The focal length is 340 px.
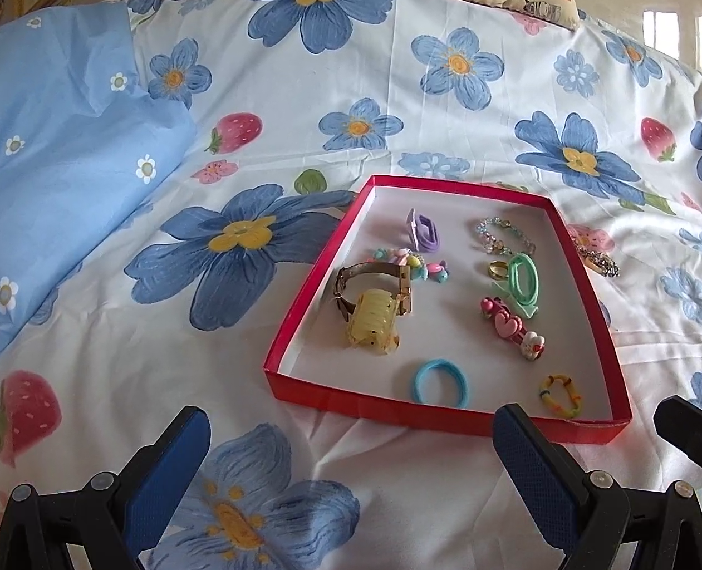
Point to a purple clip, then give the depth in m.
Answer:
(424, 232), 0.322 m

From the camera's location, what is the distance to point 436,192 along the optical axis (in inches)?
14.91

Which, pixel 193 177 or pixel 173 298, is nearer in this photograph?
pixel 173 298

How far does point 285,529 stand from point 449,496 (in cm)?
8.2

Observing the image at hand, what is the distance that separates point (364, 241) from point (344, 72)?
408mm

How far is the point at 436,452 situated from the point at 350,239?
0.21m

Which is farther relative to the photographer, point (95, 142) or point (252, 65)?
point (252, 65)

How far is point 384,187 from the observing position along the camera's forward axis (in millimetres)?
392

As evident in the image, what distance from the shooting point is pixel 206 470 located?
0.17 metres

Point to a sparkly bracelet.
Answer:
[599,260]

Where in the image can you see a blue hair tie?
[442,382]

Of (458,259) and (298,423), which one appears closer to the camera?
(298,423)

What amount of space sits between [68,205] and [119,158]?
123 millimetres

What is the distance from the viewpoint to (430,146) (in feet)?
1.81

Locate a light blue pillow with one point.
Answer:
(12, 196)

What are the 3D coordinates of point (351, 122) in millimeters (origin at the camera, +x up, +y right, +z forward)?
(290, 0, 566)

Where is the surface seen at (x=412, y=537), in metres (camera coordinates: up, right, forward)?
(-0.113, 0.028, 0.122)

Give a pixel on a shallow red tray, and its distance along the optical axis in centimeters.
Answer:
[285,338], 20.5 centimeters

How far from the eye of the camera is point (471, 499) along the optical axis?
133 mm

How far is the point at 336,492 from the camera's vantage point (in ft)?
0.46

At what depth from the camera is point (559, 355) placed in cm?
20.2

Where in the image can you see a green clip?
(524, 276)

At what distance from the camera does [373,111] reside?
567 millimetres
